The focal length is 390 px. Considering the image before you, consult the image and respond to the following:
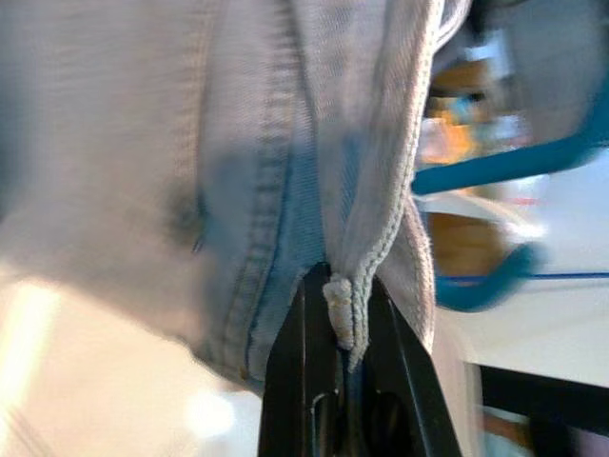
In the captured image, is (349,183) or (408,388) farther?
(349,183)

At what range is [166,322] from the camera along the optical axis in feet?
0.455

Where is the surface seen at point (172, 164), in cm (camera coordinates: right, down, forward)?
(-4.8, -2.1, 13.9)

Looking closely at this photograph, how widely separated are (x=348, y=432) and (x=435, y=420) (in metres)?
0.017

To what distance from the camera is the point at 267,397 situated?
0.066 meters

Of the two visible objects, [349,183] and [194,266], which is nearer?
[349,183]

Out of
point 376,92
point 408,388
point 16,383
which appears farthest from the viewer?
point 16,383

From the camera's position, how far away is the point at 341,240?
0.093 metres

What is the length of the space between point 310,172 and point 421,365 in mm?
61

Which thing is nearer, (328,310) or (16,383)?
(328,310)

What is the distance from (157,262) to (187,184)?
0.108 feet

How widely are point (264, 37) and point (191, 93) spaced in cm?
3.3

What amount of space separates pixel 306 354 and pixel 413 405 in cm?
2.0

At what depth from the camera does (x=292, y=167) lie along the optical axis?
0.378 ft

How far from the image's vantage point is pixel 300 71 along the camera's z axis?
0.376ft

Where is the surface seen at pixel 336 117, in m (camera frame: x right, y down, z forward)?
(0.008, -0.028, 0.104)

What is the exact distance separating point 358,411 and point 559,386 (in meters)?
1.218

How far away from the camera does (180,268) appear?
13.8cm

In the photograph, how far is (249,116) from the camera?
121 millimetres

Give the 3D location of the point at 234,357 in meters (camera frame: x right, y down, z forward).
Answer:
(-0.023, 0.043, 0.122)

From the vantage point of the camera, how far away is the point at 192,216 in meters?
0.136

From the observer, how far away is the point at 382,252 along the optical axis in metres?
0.079

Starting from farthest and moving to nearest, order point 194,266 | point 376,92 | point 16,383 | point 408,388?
point 16,383
point 194,266
point 376,92
point 408,388
